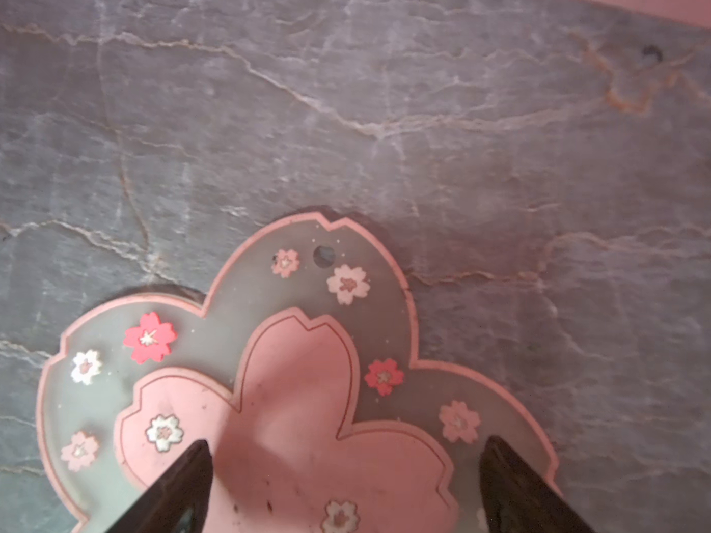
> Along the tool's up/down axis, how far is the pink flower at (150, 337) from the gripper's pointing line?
up: 2 cm
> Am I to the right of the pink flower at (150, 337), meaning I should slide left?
yes
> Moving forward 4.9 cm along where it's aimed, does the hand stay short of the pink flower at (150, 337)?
no
